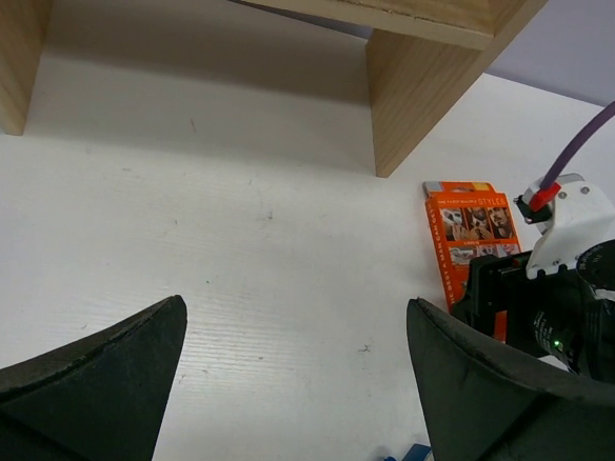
Question: side-to-side offset of the orange pack from fingertips
A) 18.2 cm to the left B) 18.2 cm to the right
Answer: B

Question: How much distance separates the camera from the orange pack?
A) 47.4 cm B) 26.0 cm C) 156.6 cm D) 86.1 cm
Answer: A

